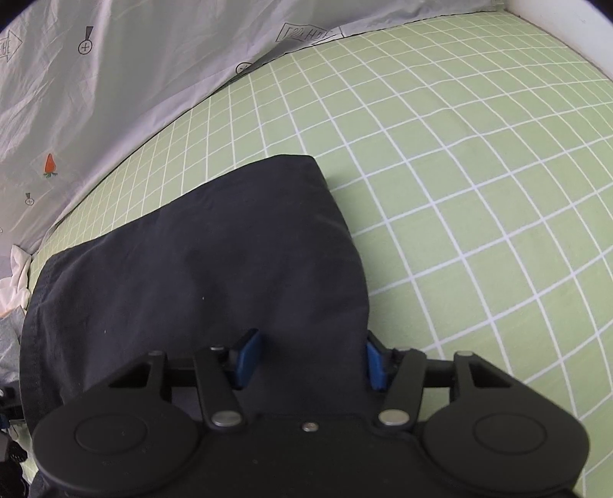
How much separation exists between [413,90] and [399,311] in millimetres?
234

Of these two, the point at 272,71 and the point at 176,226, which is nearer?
the point at 176,226

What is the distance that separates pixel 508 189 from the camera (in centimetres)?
17.7

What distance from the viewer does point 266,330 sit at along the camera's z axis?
0.423 ft

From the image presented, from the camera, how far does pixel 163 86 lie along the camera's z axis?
0.365 meters

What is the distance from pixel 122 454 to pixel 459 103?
330 mm

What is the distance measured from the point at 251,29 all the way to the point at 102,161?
1.198 ft

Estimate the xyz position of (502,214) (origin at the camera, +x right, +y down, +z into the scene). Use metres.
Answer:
(0.139, -0.036, 0.173)

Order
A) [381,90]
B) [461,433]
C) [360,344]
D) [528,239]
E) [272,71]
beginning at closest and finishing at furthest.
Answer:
[461,433], [360,344], [528,239], [381,90], [272,71]

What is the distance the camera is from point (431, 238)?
7.32 inches

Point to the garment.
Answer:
[192, 276]

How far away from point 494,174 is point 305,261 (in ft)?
0.560

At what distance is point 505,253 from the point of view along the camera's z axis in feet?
0.533

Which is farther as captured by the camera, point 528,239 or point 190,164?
point 190,164

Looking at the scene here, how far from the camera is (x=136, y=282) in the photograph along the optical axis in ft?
0.596

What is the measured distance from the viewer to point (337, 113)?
26.9cm

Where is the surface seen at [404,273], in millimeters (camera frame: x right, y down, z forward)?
(61, 6, 183)

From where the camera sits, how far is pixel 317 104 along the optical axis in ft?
0.940
